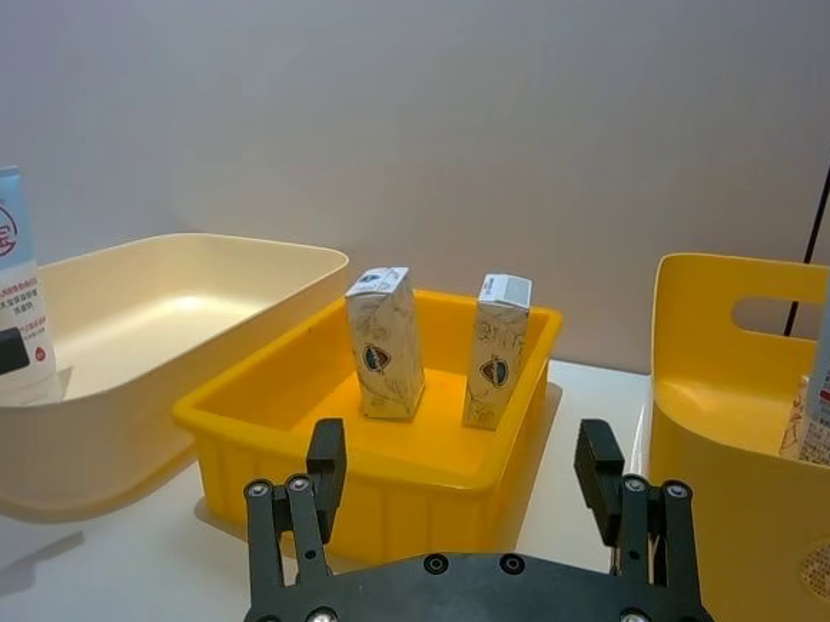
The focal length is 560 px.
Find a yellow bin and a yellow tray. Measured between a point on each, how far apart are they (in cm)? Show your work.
Yellow bin: at (726, 378), depth ≈ 46.5 cm
Yellow tray: at (432, 482), depth ≈ 24.4 cm
Offset across the image ≈ 24.7 cm
Depth offset = 46.5 - 24.4 = 22.1 cm
Straight-line distance = sqrt(offset across the image^2 + depth offset^2) = sqrt(24.7^2 + 22.1^2) = 33.1 cm
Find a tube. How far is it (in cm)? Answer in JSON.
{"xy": [6, 302], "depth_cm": 38.6}
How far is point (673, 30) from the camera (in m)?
0.409
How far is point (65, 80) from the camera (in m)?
0.633
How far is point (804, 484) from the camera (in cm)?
18.5
